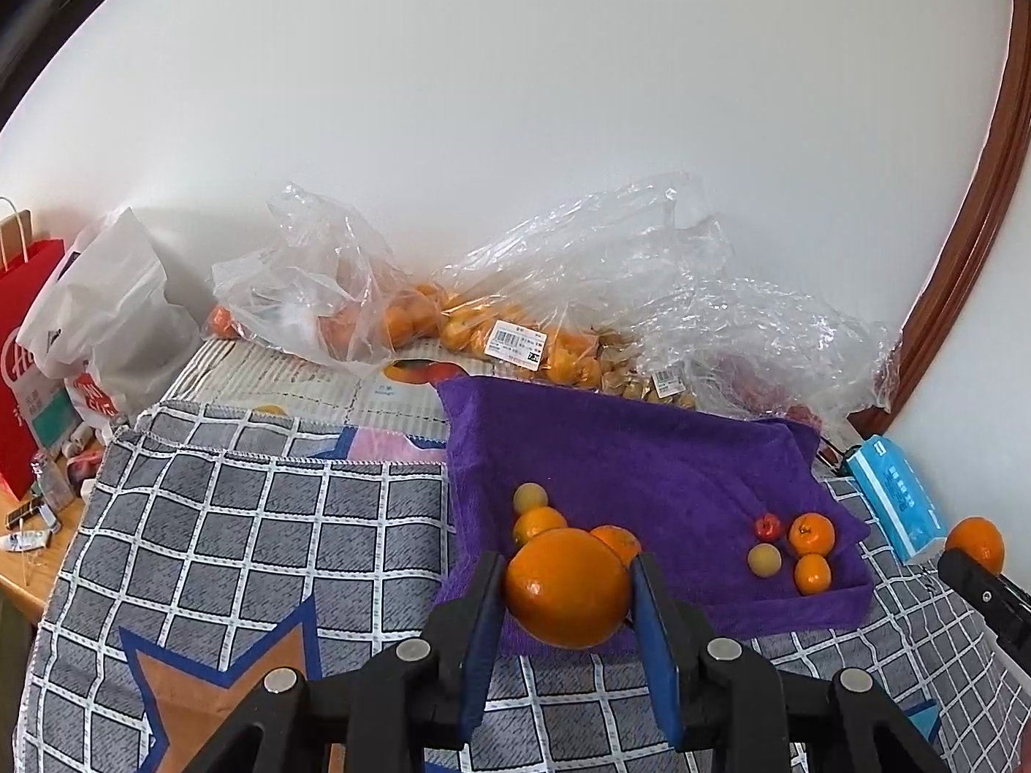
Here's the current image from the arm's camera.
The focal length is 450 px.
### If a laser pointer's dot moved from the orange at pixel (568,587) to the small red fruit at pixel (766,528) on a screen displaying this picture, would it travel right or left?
right

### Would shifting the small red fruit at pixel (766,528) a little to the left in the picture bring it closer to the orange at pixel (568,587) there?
yes

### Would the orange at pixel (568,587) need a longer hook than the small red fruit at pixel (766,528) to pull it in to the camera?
no

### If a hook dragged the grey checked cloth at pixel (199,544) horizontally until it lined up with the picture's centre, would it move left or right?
right

